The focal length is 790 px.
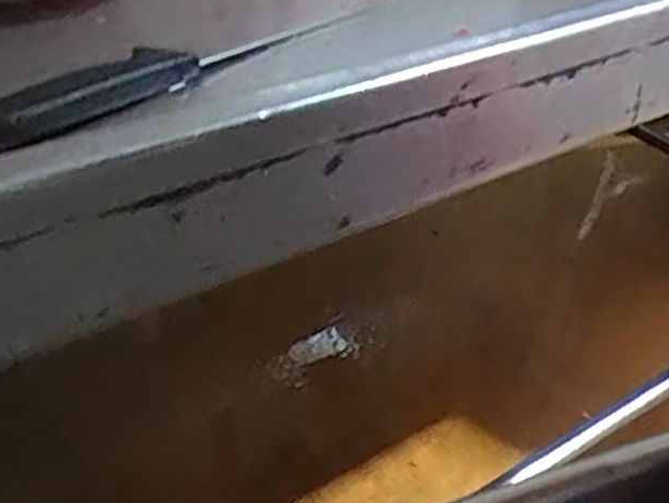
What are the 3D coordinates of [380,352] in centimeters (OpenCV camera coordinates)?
(9.3, 20.2, 157.4)

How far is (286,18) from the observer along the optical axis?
992mm

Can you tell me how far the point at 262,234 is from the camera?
46.2cm

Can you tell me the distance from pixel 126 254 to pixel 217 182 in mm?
60

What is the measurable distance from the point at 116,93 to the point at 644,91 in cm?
39.8

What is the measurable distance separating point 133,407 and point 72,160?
1071mm

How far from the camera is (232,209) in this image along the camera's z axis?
43.8cm

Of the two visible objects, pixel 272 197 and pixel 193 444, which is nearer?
pixel 272 197

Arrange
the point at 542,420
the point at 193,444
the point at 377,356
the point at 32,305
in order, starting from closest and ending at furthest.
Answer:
the point at 32,305, the point at 193,444, the point at 377,356, the point at 542,420

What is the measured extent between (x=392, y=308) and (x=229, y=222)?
3.949 feet

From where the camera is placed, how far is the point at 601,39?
0.55 m

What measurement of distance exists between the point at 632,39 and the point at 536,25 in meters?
0.10

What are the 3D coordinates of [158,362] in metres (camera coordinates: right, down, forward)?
(-0.319, 0.202, 1.439)

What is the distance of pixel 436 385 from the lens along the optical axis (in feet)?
5.40

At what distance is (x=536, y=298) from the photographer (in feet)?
5.84

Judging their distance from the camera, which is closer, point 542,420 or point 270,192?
point 270,192

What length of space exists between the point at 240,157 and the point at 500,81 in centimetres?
18.9

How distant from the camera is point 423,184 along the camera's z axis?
52.1 cm

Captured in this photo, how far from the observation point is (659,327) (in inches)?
71.95

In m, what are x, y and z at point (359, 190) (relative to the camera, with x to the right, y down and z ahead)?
(0.015, -0.037, 0.486)

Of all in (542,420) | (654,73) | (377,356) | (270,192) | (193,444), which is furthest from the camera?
(542,420)

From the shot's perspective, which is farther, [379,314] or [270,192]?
[379,314]

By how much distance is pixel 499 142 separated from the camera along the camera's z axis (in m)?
0.54
